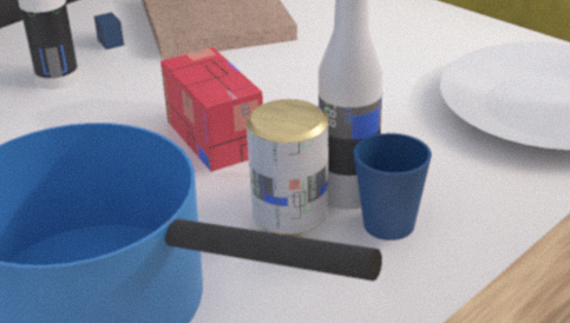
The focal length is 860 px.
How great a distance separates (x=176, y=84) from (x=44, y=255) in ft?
0.78

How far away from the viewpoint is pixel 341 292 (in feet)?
2.45

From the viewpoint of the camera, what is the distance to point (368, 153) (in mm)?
807

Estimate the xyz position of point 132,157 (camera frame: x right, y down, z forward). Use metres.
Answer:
(-0.138, -0.004, 0.783)

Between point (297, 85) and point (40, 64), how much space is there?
1.029 ft

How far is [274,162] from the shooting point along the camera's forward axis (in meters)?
0.77

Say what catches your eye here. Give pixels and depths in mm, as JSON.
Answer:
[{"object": "bottle", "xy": [349, 84], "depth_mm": 771}, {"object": "box", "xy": [210, 105], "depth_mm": 867}, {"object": "can", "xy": [288, 165], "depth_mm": 768}]

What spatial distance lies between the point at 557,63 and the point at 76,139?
0.61m

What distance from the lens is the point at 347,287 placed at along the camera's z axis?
75.2cm

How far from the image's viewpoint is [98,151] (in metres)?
0.79

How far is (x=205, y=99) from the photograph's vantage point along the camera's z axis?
2.875 feet

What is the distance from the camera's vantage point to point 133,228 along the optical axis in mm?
825

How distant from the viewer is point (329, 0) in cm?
127.6

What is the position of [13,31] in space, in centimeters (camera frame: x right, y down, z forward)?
(-38.1, -18.3, 121.8)
